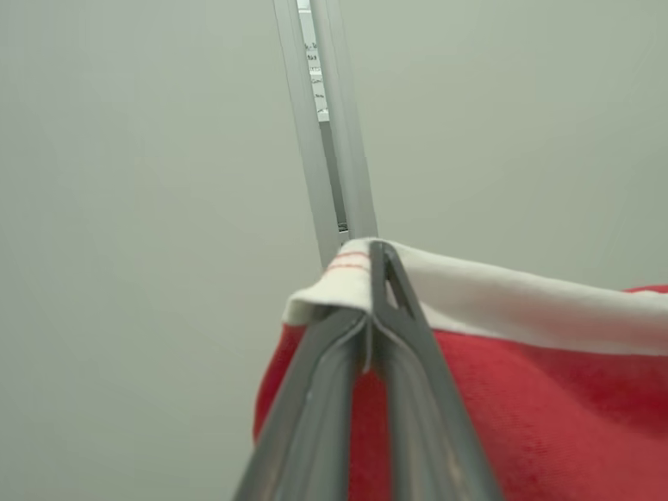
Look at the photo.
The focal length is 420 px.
### Check whether the distance from the camera to the wall at pixel (x=20, y=195) exceeds 0.6 m.
nope

### Find the depth of the post at pixel (x=351, y=110). Round it.
0.54 m

### Depth estimate for the point at (x=88, y=273), please. Round it.
0.45 m

### Work out whether the point at (x=121, y=377) or the point at (x=352, y=14) is the more distant one.
the point at (x=352, y=14)

### Give the 3D distance separating the post at pixel (x=351, y=110) and the wall at pixel (x=20, y=195). Round it.
0.38 m

### The point at (x=280, y=210) is less than 0.95 m from camera, true?
yep

